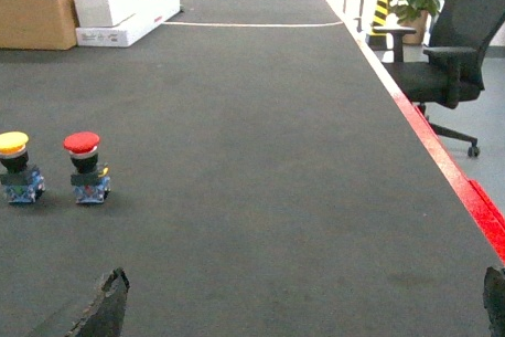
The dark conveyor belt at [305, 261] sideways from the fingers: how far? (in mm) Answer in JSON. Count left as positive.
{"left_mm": -28}
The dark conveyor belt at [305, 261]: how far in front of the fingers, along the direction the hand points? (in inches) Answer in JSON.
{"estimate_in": 10.5}
